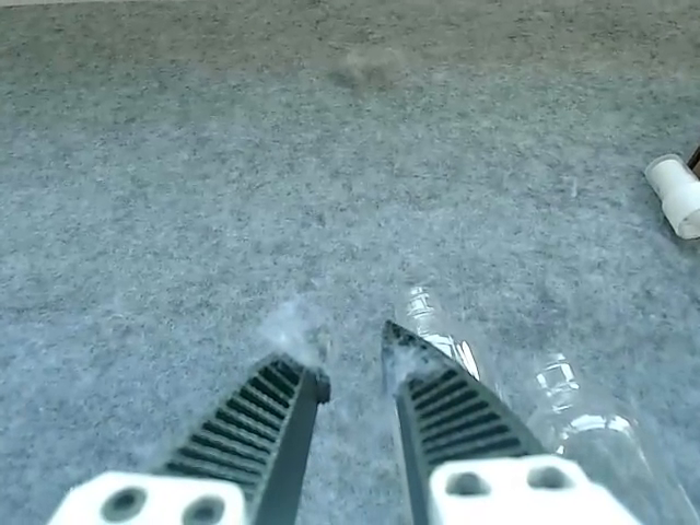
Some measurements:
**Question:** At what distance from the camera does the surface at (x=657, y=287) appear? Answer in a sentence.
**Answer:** The depth of the surface at (x=657, y=287) is 225 millimeters.

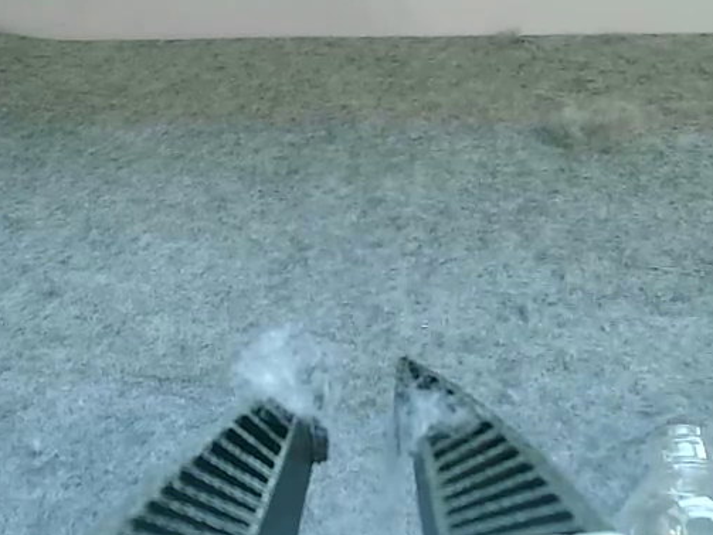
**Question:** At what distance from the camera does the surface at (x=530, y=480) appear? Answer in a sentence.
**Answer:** The depth of the surface at (x=530, y=480) is 94 millimeters.

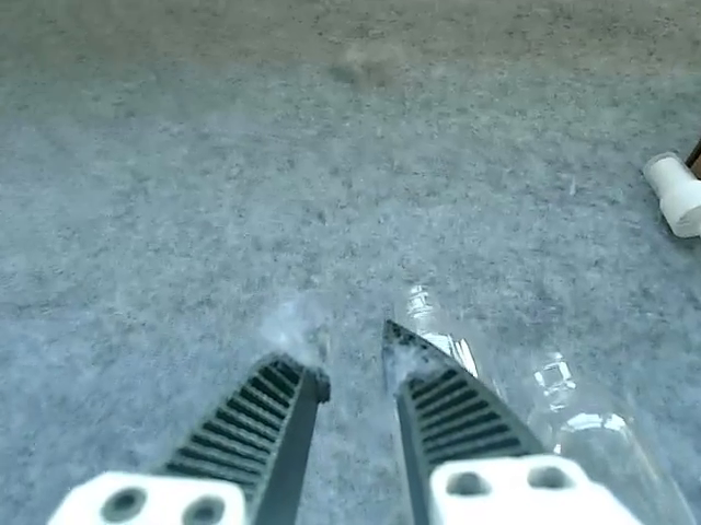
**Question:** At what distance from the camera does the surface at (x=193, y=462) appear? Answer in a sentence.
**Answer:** The depth of the surface at (x=193, y=462) is 88 millimeters.

